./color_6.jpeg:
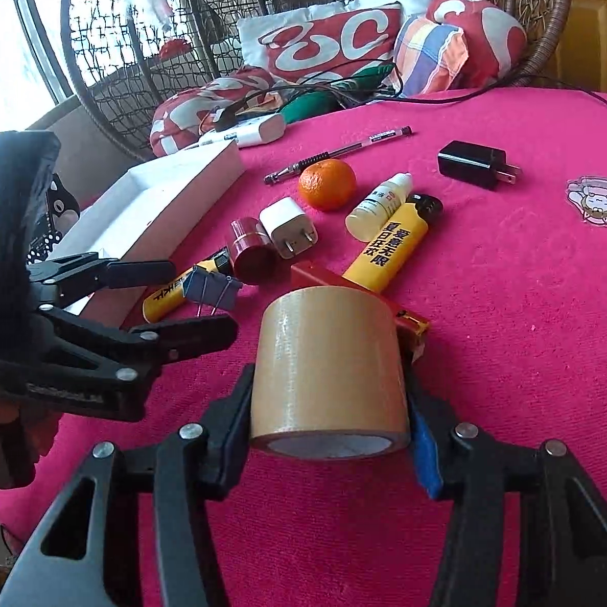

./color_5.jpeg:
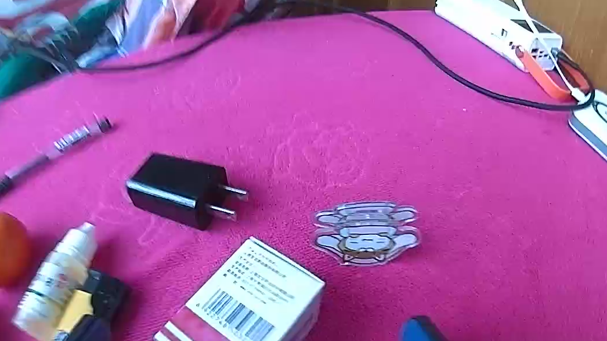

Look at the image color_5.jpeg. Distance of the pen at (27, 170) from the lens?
208 millimeters.
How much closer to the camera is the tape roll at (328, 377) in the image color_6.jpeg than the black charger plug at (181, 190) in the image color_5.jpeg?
78 millimeters.
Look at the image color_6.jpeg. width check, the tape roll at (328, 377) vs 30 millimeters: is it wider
Yes.
